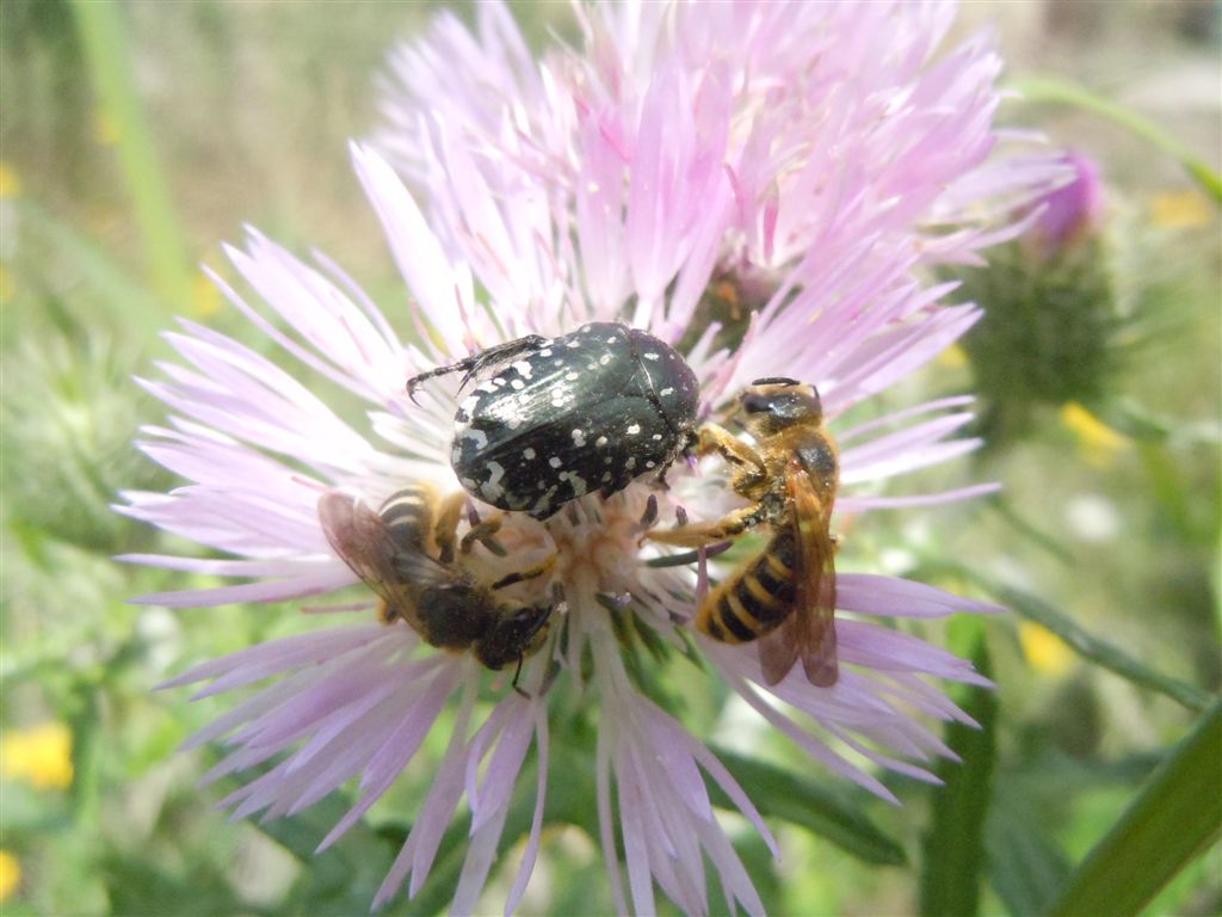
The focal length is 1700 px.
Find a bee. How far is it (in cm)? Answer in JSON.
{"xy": [794, 522], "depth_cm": 6.8}
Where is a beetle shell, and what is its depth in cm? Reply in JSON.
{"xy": [574, 417], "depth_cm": 6.5}
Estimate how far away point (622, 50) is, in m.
0.082
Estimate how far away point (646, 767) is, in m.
0.069
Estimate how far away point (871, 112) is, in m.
0.076
